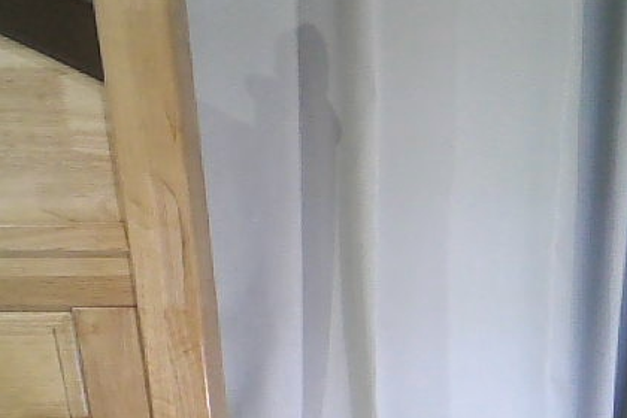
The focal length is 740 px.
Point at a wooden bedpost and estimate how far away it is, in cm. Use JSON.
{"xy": [141, 17], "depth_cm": 61.4}
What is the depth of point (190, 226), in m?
0.69
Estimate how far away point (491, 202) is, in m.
0.81
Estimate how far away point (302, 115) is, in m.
0.79
